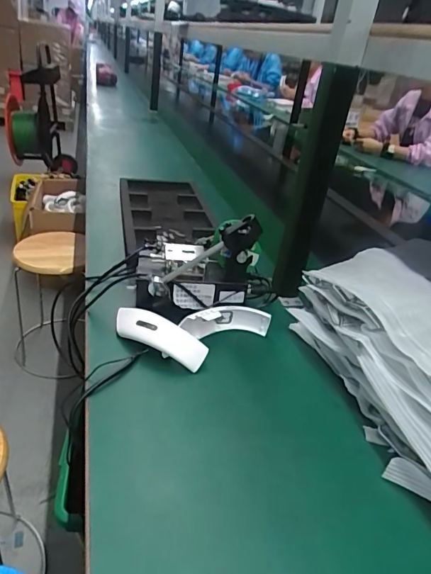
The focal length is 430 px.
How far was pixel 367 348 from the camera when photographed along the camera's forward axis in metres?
0.556

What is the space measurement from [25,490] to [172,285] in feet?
3.236

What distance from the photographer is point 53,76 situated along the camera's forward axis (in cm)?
203.9

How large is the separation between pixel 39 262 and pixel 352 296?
3.603ft

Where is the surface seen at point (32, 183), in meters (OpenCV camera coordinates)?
(-0.903, -0.508, 2.102)

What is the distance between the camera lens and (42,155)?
2.335 meters

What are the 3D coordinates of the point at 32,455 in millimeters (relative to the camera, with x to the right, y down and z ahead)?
(-599, 550, 1393)

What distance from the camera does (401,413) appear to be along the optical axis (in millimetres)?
512

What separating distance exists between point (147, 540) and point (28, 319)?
157.6 centimetres

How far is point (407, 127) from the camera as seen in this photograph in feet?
5.929

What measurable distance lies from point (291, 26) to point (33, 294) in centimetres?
150.9

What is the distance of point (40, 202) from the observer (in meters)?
1.936

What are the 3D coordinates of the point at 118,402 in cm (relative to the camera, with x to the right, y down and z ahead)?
(-12.9, 15.4, 56.6)

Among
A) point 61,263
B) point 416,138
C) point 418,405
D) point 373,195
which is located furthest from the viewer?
point 373,195

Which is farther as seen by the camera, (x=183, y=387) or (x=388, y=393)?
(x=183, y=387)

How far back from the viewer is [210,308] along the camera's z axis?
686 mm

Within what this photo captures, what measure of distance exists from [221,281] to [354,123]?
1.644 metres

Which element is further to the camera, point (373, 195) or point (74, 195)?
point (373, 195)

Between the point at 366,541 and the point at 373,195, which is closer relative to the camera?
the point at 366,541

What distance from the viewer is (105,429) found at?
1.721 feet

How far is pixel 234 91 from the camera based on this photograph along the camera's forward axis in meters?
2.659

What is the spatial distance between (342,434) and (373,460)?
4.8cm

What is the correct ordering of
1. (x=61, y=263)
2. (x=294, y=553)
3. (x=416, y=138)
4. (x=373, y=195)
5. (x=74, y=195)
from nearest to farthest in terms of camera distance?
(x=294, y=553) → (x=61, y=263) → (x=416, y=138) → (x=74, y=195) → (x=373, y=195)
